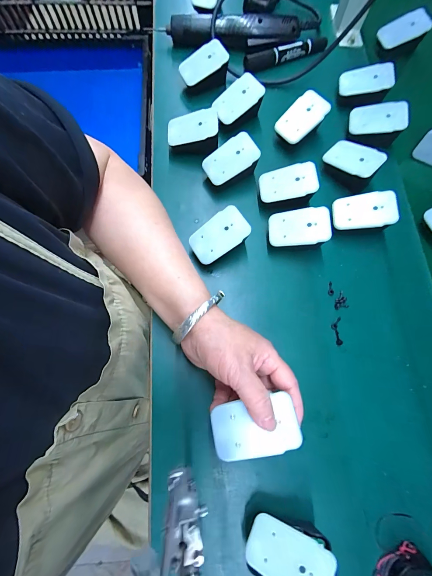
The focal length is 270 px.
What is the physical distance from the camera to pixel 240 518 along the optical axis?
27.4 centimetres

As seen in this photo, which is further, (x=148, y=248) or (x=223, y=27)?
(x=223, y=27)

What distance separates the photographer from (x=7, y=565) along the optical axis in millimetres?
156

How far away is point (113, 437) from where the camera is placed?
24.6 centimetres

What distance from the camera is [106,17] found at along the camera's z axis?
69.3cm

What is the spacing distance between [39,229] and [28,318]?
2.26 inches

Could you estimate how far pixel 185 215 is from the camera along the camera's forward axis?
366 millimetres

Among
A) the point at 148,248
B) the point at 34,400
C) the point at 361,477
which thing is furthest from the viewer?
the point at 361,477

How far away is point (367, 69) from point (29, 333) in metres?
0.52

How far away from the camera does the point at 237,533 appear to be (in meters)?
0.27

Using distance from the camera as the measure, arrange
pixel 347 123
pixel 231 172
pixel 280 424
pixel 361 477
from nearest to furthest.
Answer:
pixel 280 424
pixel 361 477
pixel 231 172
pixel 347 123

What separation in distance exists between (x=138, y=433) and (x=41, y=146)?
27.4cm

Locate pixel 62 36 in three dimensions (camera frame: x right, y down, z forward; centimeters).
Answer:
(-40.5, -66.4, 72.4)

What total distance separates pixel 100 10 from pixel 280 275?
2.734 ft

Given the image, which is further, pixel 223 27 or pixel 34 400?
pixel 223 27

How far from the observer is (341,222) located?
1.104 feet

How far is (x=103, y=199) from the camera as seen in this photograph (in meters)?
0.25

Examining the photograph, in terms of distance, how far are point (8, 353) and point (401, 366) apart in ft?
1.20

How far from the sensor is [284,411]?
0.756 ft

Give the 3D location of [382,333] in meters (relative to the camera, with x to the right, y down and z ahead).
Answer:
(0.196, 0.053, 0.324)

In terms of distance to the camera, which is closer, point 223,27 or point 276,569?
point 276,569

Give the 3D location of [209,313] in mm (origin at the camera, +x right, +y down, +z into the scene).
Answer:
(-6, 22, 240)

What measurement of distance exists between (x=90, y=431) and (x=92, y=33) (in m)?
0.95
